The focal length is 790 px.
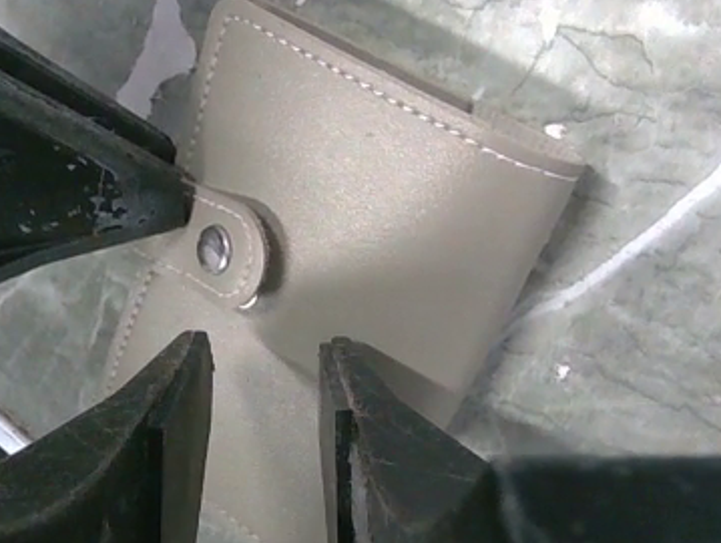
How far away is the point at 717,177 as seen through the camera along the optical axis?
0.423 ft

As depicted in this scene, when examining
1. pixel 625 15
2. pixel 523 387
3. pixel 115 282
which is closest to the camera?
pixel 625 15

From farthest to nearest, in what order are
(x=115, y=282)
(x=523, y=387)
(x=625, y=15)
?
1. (x=115, y=282)
2. (x=523, y=387)
3. (x=625, y=15)

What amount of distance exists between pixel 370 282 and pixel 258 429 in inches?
1.86

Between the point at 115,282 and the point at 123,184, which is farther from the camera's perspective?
the point at 115,282

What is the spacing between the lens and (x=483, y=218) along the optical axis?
0.134 meters

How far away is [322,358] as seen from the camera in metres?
0.142

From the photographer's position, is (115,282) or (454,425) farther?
(115,282)

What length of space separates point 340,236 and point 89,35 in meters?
0.089

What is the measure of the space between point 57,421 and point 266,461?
0.291 feet

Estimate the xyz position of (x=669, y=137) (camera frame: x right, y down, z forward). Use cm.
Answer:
(5.0, -2.2, 13.1)

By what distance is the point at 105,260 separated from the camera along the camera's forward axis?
201mm

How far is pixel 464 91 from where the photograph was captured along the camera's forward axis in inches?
5.70

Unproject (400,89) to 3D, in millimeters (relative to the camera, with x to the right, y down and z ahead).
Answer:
(7, -31, 134)

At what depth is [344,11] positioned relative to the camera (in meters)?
0.152

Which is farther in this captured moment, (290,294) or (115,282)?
(115,282)

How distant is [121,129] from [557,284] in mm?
88

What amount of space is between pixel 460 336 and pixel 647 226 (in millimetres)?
36

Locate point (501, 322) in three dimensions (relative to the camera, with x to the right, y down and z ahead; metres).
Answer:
(0.025, 0.009, 0.143)

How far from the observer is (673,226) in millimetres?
134

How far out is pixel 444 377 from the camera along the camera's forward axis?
147mm

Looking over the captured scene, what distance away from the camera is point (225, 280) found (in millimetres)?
159

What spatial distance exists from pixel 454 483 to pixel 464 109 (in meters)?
0.080
